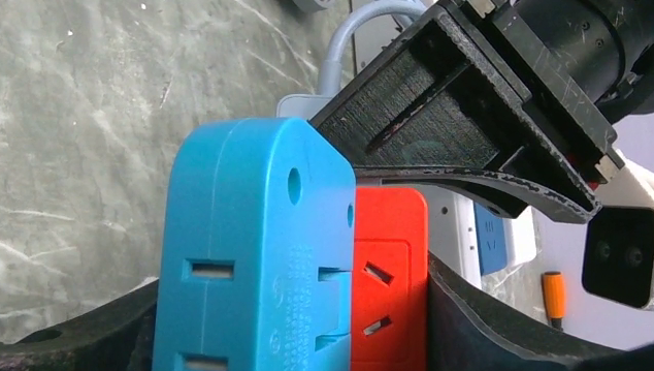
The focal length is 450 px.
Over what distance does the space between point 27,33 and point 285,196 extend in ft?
0.65

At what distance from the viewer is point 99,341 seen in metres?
0.07

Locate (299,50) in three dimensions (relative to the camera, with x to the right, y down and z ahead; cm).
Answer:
(-2.0, -9.8, 33.1)

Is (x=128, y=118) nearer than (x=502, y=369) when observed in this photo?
No

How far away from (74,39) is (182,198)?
19.7 cm

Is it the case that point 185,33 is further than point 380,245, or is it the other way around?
point 185,33

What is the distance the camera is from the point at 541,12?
7.28 inches

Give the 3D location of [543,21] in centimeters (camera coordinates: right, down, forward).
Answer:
(8.9, -6.7, 18.3)

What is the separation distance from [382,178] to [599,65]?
10.3 cm

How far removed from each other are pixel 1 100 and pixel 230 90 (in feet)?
0.39

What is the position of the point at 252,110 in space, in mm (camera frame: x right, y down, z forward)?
(-48, -48, 290)

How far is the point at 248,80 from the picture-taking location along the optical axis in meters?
0.29

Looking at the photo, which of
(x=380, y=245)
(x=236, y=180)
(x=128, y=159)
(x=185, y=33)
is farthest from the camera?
(x=185, y=33)

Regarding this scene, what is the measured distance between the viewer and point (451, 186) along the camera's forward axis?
0.21 metres

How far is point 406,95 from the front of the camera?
173mm

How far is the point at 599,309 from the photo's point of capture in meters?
0.60

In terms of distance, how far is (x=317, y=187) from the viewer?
0.255ft

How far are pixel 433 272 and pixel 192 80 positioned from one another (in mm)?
197

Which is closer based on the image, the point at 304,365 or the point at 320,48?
the point at 304,365

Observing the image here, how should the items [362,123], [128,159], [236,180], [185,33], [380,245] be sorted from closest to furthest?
[236,180] < [380,245] < [362,123] < [128,159] < [185,33]

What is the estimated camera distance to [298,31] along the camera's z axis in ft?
1.09

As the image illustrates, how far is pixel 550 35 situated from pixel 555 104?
3.3 cm

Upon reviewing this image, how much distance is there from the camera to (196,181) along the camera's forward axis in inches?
2.47
